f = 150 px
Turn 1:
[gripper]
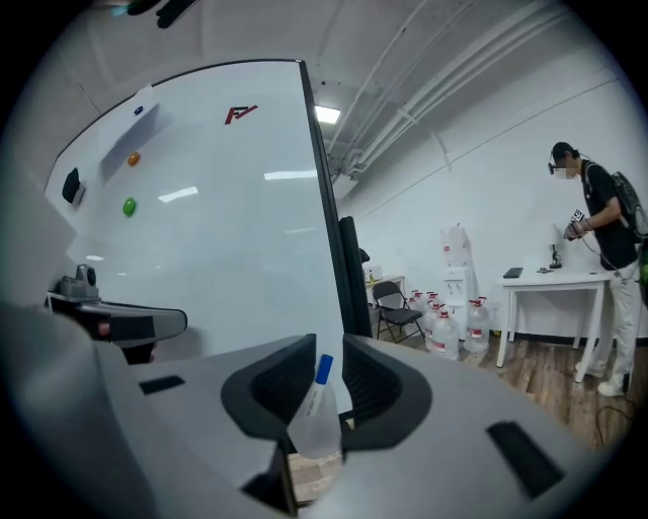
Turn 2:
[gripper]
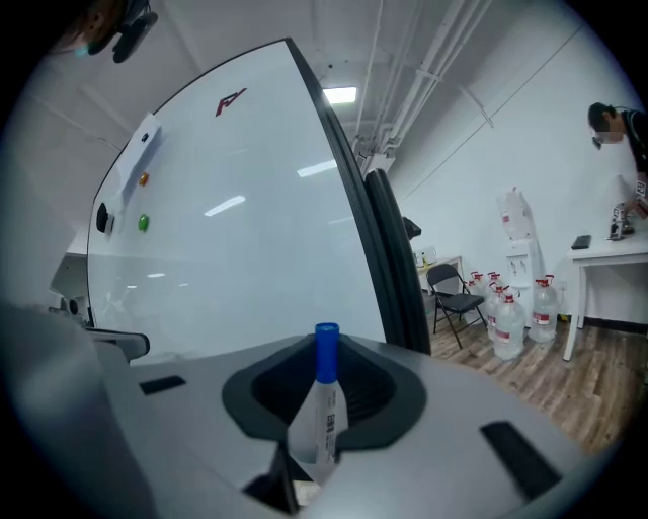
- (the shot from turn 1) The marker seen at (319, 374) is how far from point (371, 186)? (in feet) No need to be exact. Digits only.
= 11
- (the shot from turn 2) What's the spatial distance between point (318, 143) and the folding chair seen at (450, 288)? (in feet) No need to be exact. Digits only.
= 8
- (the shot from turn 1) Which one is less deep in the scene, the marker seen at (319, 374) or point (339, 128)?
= marker seen at (319, 374)
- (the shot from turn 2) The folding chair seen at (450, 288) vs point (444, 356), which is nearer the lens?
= point (444, 356)
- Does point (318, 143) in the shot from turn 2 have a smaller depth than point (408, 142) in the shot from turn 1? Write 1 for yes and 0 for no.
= 1
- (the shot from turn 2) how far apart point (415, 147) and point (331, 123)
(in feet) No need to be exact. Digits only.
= 10
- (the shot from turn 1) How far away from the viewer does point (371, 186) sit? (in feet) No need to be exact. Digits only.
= 10
